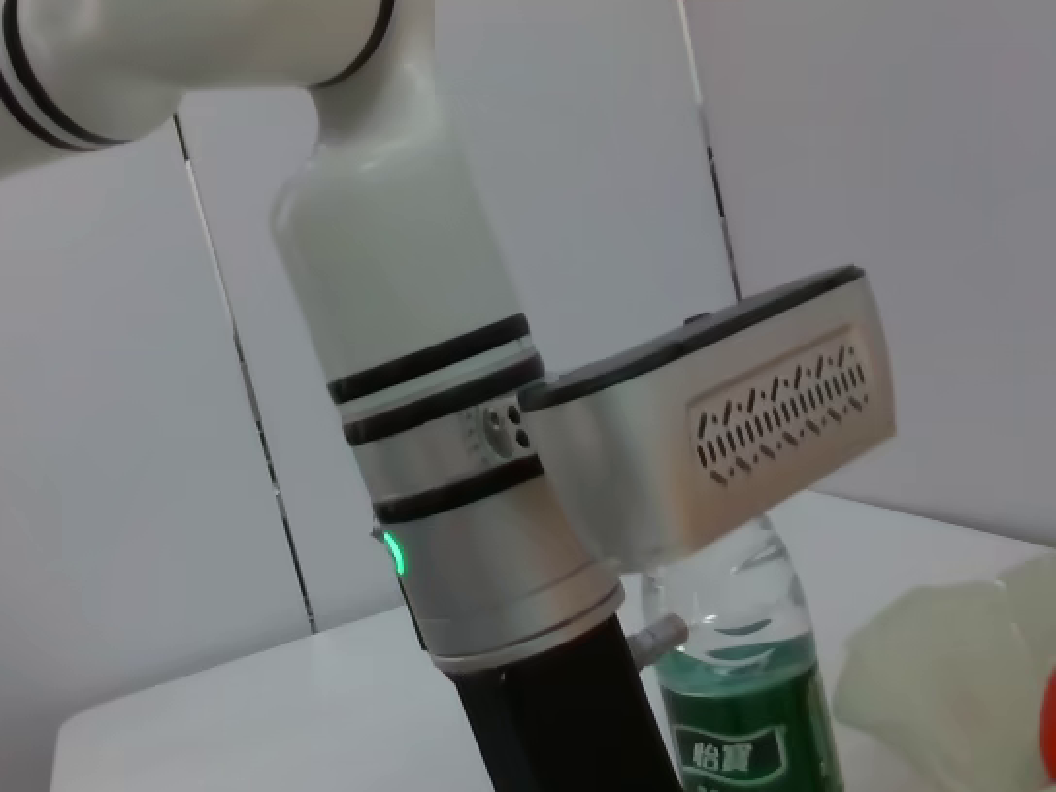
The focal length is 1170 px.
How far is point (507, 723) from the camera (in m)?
0.326
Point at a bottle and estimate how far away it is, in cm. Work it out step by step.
Pixel: (742, 686)
Edges: (669, 720), (824, 690)
Apparent span = √((824 - 669)² + (720 - 690)²) = 158 px
Actual span ≈ 5.6 cm
Distance from the camera = focal length · actual span / apparent span = 1170 · 5.6 / 158 = 41.5 cm
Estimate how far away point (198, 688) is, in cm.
82.4
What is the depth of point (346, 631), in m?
0.871
